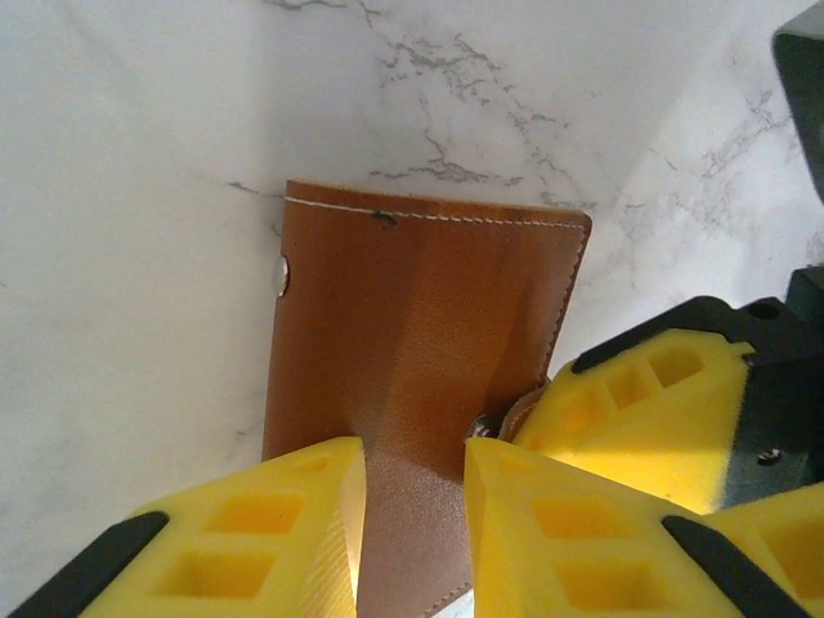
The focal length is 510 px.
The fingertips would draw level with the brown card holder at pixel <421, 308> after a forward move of 14 mm.
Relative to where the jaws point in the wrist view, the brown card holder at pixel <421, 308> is 26 mm up.
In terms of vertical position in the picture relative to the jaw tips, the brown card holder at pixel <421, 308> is further up.
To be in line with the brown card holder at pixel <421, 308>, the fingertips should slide 1 mm right.
